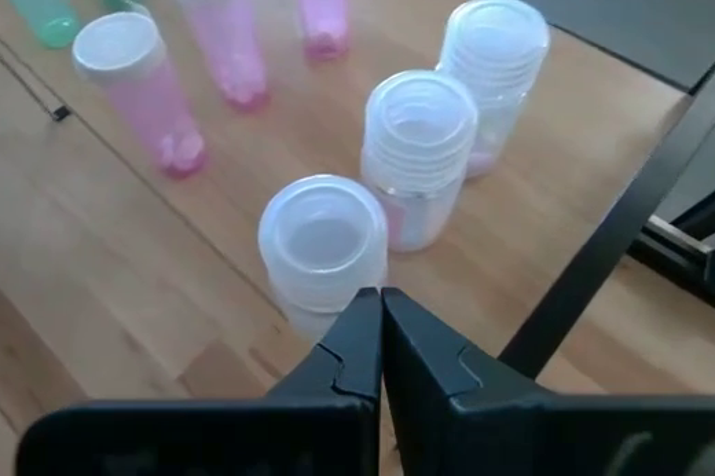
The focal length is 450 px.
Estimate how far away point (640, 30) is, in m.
1.60
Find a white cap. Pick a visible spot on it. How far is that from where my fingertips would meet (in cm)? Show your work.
Where the fingertips would meet: pixel (386, 305), depth ~ 10.9 cm
White cap: pixel (118, 50), depth ~ 13.7 cm
Forward = object depth - fingertip depth = 13.7 - 10.9 = 2.8 cm
Right of the fingertips ~ -8.0 cm
Down from the fingertips ~ -7.4 cm
Distance = sqrt(forward**2 + right**2 + down**2) = sqrt(2.8**2 + (-8.0)**2 + (-7.4)**2) = 11.3 cm
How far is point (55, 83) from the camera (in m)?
0.22
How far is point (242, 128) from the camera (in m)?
0.20
